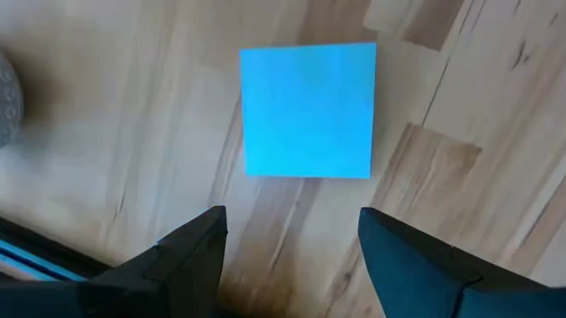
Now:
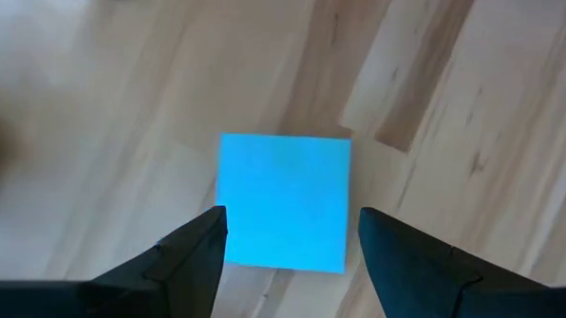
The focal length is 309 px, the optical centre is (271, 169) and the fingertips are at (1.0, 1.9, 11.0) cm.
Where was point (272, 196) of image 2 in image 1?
[295, 109]
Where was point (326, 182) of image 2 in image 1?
[350, 91]
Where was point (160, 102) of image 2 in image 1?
[177, 24]
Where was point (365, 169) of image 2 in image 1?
[392, 73]
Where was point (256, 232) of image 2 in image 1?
[283, 145]
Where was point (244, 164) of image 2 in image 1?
[266, 80]
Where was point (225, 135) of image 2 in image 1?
[245, 51]
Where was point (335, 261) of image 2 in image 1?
[362, 168]
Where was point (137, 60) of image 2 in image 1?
out of view
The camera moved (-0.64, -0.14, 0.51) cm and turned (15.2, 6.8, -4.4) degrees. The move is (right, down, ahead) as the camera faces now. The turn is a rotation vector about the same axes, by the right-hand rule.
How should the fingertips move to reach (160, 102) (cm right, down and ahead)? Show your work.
Match in image 1: (177, 24)
Lens distortion: small
With the camera's turn undone = (177, 24) rotated by (-15.2, -6.8, 4.4) degrees = (153, 104)
Disparity in x = 153 - 160 = -7 px, too small to triangulate
Depth by eye ~ 18.5 cm
Right of the camera = (x - centre x) * depth / focal length = (160 - 271) * 18.5 / 309 = -6.6 cm
Down from the camera = (y - centre y) * depth / focal length = (102 - 169) * 18.5 / 309 = -4.0 cm
From the fingertips = (right, down, depth) - fingertips = (-6.6, -4.0, 18.5) - (1.0, 1.9, 11.0) = (-7.6, -5.9, 7.5) cm
Is that point where the fingertips would close? no
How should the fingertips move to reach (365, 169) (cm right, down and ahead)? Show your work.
Match in image 1: (392, 73)
Lens distortion: small
With the camera's turn undone = (392, 73) rotated by (-15.2, -6.8, 4.4) degrees = (351, 167)
Disparity in x = 351 - 365 = -14 px
Pixels from centre = 351 - 271 = 80 px
Depth = (focal length * move right - pixels from centre * move ahead) / disparity = (309 * (-0.64) - 80 * 0.51) / (-14) = (-197.76 - 40.8) / (-14) = -238.56 / (-14) = 17.0 cm
Right of the camera = (x - centre x) * depth / focal length = (365 - 271) * 17.0 / 309 = 5.2 cm
Down from the camera = (y - centre y) * depth / focal length = (169 - 169) * 17.0 / 309 = 0.0 cm
From the fingertips = (right, down, depth) - fingertips = (5.2, 0.0, 17.0) - (1.0, 1.9, 11.0) = (4.2, -1.9, 6.0) cm
Is that point where the fingertips would close? no
